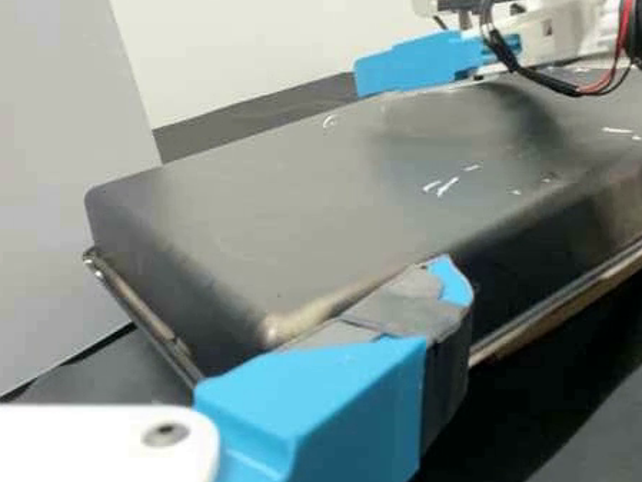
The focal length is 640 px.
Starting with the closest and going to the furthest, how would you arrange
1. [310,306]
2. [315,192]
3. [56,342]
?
[310,306] → [315,192] → [56,342]

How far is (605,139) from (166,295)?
237mm

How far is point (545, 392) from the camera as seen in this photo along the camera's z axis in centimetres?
32.4

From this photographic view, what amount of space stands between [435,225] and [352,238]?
0.04 meters

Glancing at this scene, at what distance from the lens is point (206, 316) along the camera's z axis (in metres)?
0.27

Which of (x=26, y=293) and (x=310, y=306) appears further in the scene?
(x=26, y=293)

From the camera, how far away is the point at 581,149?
321 millimetres

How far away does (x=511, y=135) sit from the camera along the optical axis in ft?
1.19

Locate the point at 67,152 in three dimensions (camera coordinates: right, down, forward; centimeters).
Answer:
(-17.1, -6.1, 44.3)

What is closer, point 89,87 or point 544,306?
point 544,306

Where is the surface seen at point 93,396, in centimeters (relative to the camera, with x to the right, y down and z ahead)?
(-14.2, 9.7, 42.0)

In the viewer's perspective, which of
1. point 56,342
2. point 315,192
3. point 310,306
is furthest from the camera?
point 56,342

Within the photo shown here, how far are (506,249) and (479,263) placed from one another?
16 mm

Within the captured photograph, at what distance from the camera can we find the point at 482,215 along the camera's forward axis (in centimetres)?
27.3

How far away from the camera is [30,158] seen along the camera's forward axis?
43.0 centimetres

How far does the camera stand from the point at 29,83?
0.42 metres

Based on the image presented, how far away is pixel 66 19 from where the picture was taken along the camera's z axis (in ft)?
1.40

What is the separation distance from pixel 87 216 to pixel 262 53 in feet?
2.71

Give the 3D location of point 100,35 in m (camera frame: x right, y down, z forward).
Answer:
(-0.149, -0.140, 0.440)

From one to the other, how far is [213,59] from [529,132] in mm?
886

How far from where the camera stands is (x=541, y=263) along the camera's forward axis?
278mm

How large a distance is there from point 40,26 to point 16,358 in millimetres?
220

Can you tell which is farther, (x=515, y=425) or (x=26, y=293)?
(x=26, y=293)
